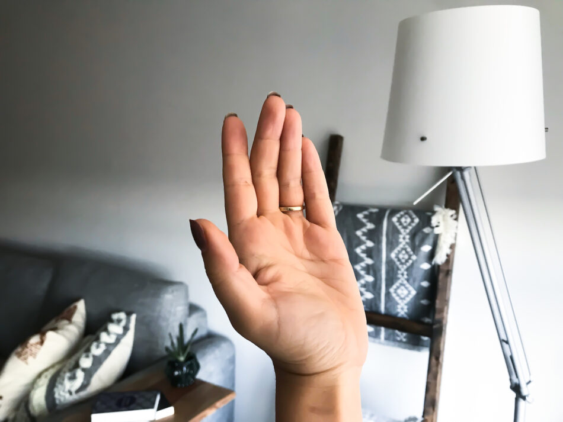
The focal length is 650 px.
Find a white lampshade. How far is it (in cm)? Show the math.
Location: (467, 88)
Edges: (414, 163), (525, 7)
Size in the image = sqrt((525 - 414)**2 + (163 - 7)**2) = 191 px
Real size ~ 46.6 cm
Distance = focal length * real size / size in the image = 650 * 46.6 / 191 = 158.6 cm
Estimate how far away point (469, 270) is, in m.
2.17
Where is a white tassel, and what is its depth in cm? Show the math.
Location: (444, 232)
Edges: (442, 263), (445, 208)
Size in the image = sqrt((445 - 442)**2 + (263 - 208)**2) = 55 px
Real size ~ 17.6 cm
Distance = focal length * real size / size in the image = 650 * 17.6 / 55 = 208.0 cm
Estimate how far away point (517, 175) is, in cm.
206.2
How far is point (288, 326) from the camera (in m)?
1.25
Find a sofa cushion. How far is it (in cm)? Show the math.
Location: (124, 297)
Edges: (56, 274), (177, 325)
Size in the image = sqrt((177 - 56)**2 + (325 - 274)**2) = 131 px
Real size ~ 50.9 cm
Distance = focal length * real size / size in the image = 650 * 50.9 / 131 = 252.6 cm
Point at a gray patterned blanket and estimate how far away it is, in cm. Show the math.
Location: (392, 266)
Edges: (374, 208), (418, 348)
Size in the image = sqrt((418 - 374)**2 + (348 - 208)**2) = 147 px
Real size ~ 49.5 cm
Distance = focal length * real size / size in the image = 650 * 49.5 / 147 = 218.9 cm
